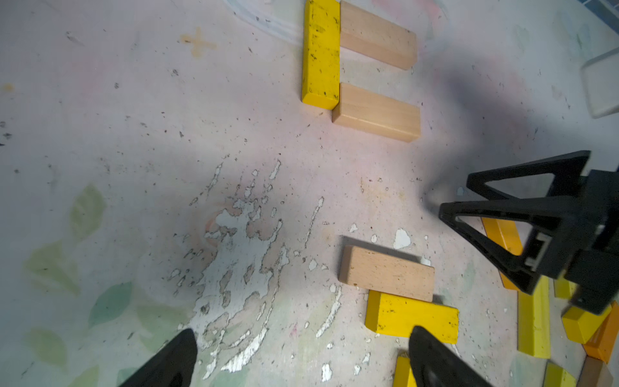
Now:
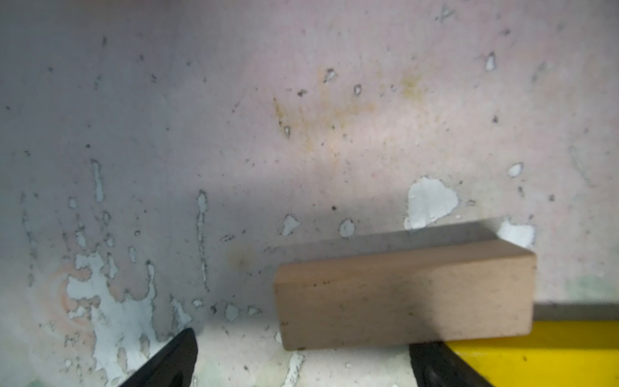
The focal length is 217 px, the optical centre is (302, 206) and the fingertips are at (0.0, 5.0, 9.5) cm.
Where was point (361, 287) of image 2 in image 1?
[384, 260]
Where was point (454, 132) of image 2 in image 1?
[411, 216]
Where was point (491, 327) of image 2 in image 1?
[421, 294]
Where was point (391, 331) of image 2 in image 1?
[390, 285]
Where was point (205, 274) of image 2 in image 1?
[308, 237]
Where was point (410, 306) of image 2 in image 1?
[398, 275]
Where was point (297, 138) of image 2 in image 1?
[365, 194]
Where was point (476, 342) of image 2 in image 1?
[417, 301]
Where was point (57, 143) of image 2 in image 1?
[265, 145]
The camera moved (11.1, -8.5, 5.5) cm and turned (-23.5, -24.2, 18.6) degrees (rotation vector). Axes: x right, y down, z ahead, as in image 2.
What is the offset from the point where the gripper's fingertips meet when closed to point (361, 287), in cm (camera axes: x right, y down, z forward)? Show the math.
Same point in image 1: (384, 260)
Lens distortion: small
Without the rotation = (384, 260) rotated by (23.5, 24.2, -18.6) degrees = (522, 114)
Disparity in y = 114 - 287 = -173 px
Pixels from centre = 114 - 206 = -92 px
Depth = (focal length · move down - pixels from centre · move ahead) / disparity = (217 · (-8.5) - (-92) · 5.5) / (-173) = (-1844.5 - (-506)) / (-173) = -1338.5 / (-173) = 7.7 cm
Right of the camera ≈ 2.1 cm
Down from the camera ≈ 2.7 cm
From the fingertips = (right, down, depth) - fingertips = (2.1, 2.7, 7.7) - (0.0, 5.0, 9.5) = (2.1, -2.3, -1.8) cm
Between the fingers? no
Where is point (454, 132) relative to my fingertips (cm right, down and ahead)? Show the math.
Same point in image 1: (411, 216)
Lens distortion: small
Without the rotation = (411, 216) rotated by (23.5, 24.2, -18.6) degrees = (575, 25)
Disparity in x = 575 - 454 = 121 px
Pixels from centre = 575 - 302 = 273 px
Depth = (focal length · move right - pixels from centre · move ahead) / disparity = (217 · 11.1 - 273 · 5.5) / 121 = (2408.7 - 1501.5) / 121 = 907.2 / 121 = 7.5 cm
Right of the camera ≈ 5.3 cm
Down from the camera ≈ -2.4 cm
From the fingertips = (right, down, depth) - fingertips = (5.3, -2.4, 7.5) - (0.0, 5.0, 9.5) = (5.3, -7.4, -2.0) cm
Between the fingers? no
